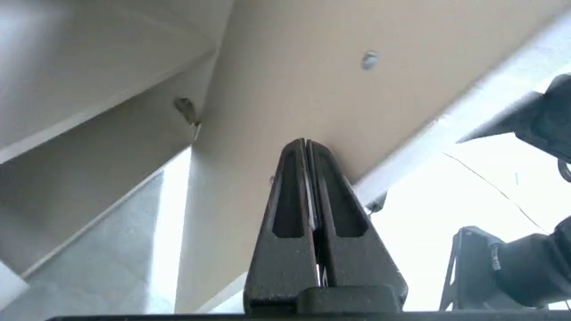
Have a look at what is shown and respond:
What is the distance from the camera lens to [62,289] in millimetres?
536

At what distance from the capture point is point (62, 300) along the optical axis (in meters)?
0.53

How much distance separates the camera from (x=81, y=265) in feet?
1.85

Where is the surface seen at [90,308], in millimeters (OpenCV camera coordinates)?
(-373, 280, 548)

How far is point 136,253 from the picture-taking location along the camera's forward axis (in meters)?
0.62

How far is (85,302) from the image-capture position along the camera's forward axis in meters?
0.54

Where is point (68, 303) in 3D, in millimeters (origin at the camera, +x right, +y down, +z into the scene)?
(-403, 261, 530)

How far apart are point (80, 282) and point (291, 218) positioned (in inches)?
25.74

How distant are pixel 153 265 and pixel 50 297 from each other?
0.18m

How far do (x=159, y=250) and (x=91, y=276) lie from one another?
0.13 meters

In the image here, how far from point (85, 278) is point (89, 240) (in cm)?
7.4

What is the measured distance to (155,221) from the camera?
66.5 centimetres

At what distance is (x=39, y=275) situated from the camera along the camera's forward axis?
530 millimetres

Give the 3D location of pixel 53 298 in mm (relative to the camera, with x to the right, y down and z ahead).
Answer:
(-424, 248, 525)

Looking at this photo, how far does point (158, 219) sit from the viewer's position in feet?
2.20

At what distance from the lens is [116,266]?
0.59 metres
